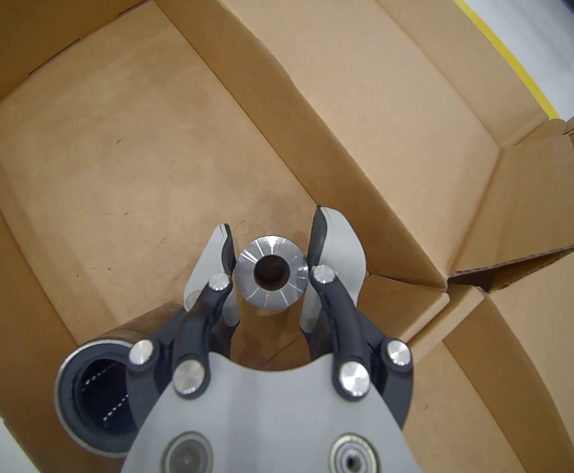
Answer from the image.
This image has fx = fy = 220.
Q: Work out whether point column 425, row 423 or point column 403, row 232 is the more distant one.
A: point column 425, row 423
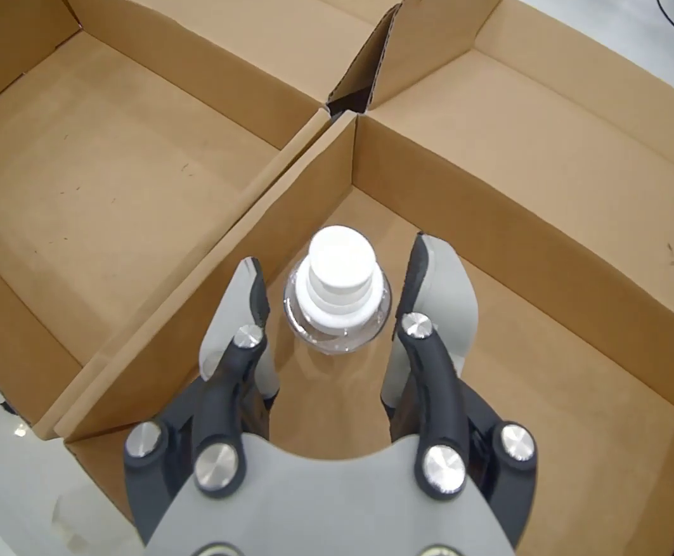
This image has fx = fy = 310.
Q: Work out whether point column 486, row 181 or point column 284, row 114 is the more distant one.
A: point column 284, row 114
